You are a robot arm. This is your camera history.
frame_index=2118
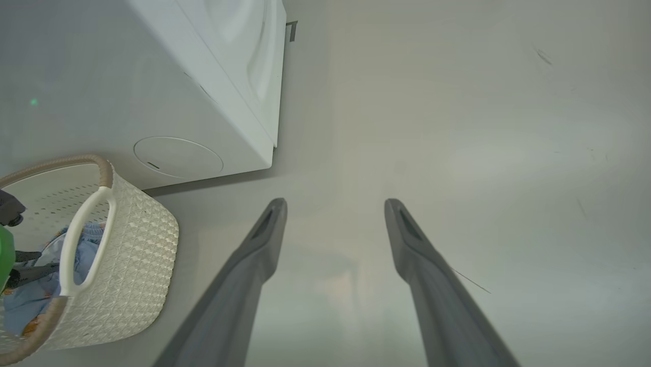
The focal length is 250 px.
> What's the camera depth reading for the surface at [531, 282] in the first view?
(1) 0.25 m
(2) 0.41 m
1
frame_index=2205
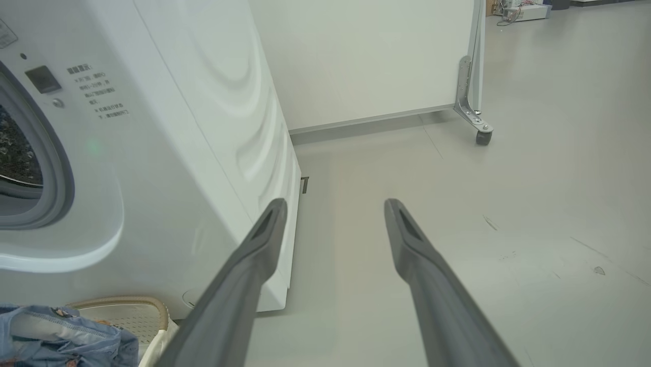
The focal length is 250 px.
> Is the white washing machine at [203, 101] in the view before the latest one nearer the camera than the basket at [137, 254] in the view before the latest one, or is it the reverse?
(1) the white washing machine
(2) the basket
1
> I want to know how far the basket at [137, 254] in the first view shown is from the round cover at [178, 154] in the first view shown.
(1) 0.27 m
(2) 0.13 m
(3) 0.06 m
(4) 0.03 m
2
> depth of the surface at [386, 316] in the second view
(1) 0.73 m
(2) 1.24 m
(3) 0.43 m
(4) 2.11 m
3
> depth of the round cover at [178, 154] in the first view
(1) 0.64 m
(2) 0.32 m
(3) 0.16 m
2
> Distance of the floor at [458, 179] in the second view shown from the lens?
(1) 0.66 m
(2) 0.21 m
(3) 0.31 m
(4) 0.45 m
1
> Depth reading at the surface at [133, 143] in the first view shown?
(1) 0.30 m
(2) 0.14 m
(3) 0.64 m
1
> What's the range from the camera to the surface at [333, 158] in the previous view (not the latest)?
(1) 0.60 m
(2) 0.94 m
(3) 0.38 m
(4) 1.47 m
3
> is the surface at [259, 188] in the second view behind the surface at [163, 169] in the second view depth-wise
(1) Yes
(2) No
1
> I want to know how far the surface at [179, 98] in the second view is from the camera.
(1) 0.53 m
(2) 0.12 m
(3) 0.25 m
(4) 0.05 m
3
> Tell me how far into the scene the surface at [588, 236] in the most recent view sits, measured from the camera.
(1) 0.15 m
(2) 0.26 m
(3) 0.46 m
3
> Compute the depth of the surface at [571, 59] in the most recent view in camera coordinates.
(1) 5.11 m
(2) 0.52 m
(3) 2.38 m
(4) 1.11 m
4
